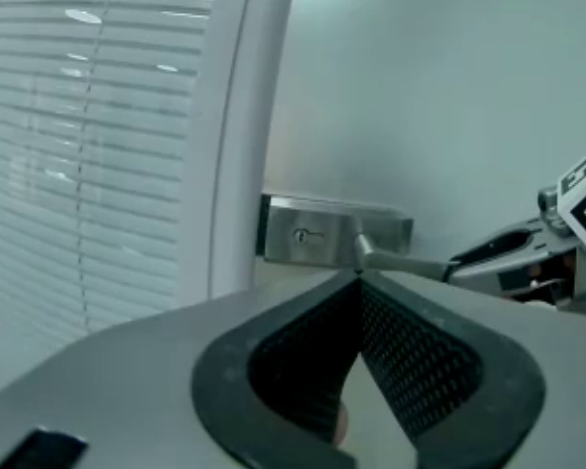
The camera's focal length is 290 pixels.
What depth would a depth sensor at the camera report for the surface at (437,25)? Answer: 248 millimetres
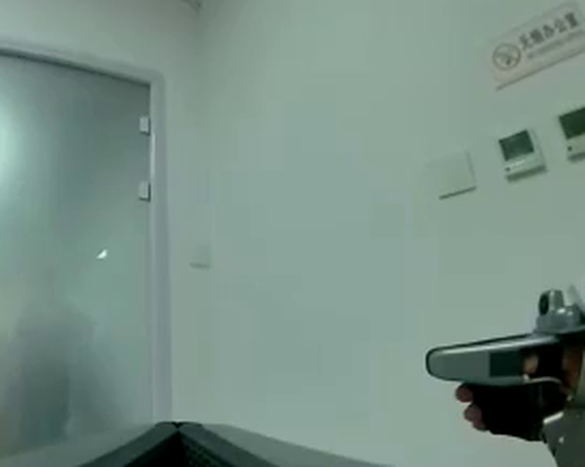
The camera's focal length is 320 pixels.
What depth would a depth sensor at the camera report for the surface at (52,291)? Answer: 875 millimetres
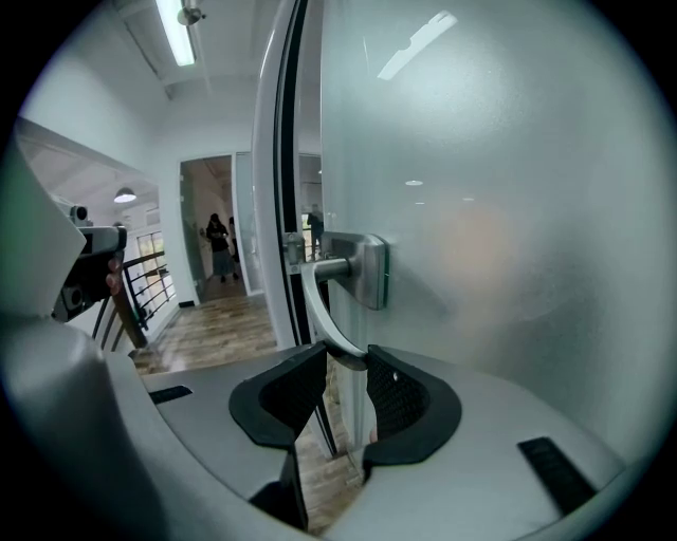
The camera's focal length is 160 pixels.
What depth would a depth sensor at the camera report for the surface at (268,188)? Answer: 215 millimetres
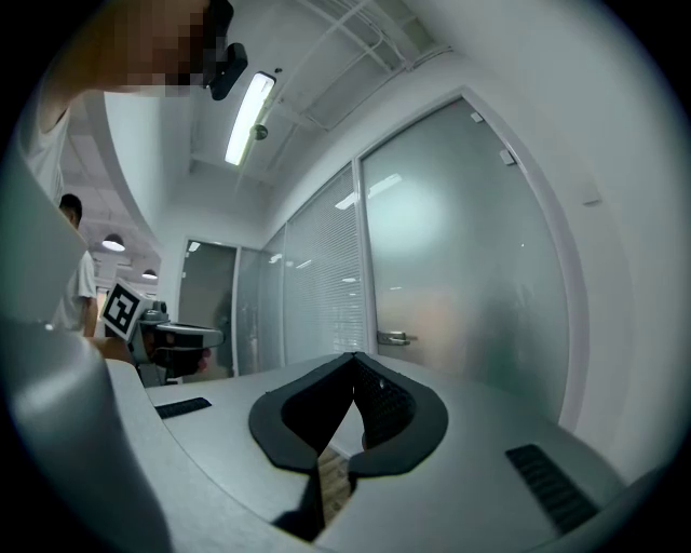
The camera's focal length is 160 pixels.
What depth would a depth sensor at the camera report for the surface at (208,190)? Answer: 2148 millimetres
